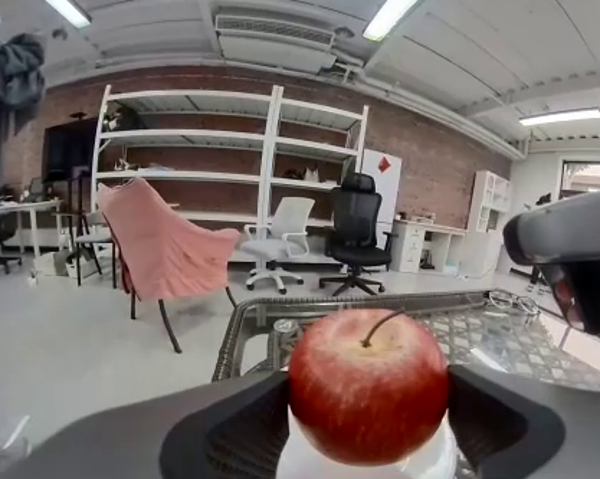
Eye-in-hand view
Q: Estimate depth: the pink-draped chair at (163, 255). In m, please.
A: 0.937 metres.
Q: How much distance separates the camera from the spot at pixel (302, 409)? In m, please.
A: 0.067 metres or so.
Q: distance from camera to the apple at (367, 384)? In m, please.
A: Approximately 0.058 metres.
